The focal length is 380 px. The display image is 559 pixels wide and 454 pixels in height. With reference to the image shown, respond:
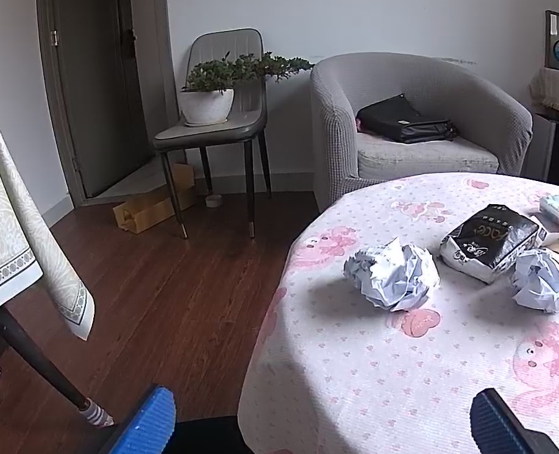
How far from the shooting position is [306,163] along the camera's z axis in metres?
1.79

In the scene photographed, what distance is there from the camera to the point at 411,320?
0.22 meters

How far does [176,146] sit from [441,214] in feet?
3.89

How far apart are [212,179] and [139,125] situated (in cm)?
122.5

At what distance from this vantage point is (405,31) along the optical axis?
143.9 centimetres

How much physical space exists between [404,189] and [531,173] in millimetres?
1465

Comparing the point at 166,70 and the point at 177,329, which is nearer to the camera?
the point at 177,329

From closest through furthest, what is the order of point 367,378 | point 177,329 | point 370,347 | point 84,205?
point 367,378
point 370,347
point 177,329
point 84,205

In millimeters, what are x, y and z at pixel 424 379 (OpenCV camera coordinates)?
(76, 79, 175)

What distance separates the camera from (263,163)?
1.73 metres

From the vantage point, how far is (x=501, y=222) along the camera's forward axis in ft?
0.84

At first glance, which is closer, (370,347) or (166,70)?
(370,347)

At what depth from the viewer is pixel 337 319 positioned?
0.23m

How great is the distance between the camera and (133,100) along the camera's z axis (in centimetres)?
260.9

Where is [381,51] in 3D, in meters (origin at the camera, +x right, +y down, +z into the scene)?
(0.428, -0.798, 1.500)

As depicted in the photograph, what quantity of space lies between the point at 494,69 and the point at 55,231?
240.7 cm

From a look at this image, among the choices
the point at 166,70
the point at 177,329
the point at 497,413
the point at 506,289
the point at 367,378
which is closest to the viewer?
the point at 497,413

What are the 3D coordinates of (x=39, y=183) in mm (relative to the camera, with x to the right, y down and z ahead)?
(-1411, -305, 1876)

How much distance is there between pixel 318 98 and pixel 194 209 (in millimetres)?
961

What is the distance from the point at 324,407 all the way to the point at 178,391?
757 millimetres

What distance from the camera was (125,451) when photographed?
0.07 metres

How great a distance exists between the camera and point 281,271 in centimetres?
122.9

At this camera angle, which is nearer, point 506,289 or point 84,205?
point 506,289
